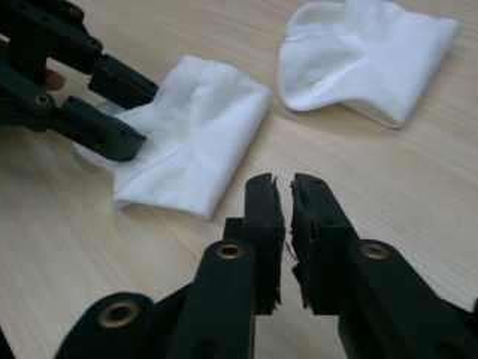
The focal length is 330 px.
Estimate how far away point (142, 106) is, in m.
0.180
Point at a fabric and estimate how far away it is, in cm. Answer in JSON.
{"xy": [363, 48], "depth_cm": 18.6}
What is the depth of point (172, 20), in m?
0.266
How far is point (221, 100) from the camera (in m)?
0.178
